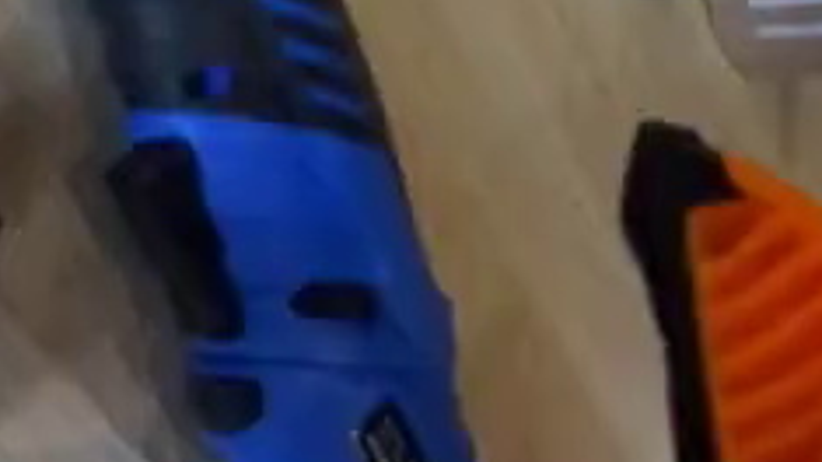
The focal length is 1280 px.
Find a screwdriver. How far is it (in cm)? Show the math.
Pixel: (257, 274)
Endpoints: (180, 332), (422, 250)
Size in pixels = √((422 − 180)² + (332 − 250)²) = 256 px
Real size ≈ 4.2 cm
Depth = focal length × real size / size in pixels = 1280 × 4.2 / 256 = 21.0 cm
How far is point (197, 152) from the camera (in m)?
0.199
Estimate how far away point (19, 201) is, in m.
0.217
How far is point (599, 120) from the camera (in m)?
0.319
